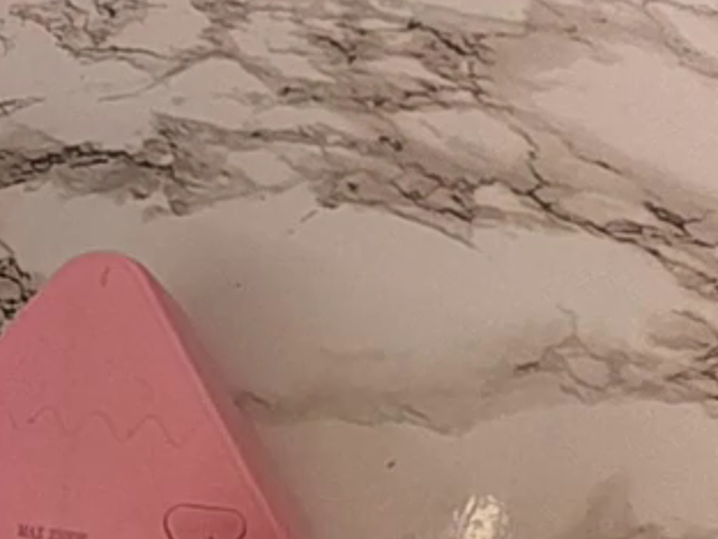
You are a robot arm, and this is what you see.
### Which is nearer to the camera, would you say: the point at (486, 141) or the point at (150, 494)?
the point at (150, 494)

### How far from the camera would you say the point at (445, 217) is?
233 mm

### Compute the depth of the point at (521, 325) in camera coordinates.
211 mm

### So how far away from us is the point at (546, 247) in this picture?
224 mm

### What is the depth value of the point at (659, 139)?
246 mm

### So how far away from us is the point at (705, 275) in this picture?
216 mm

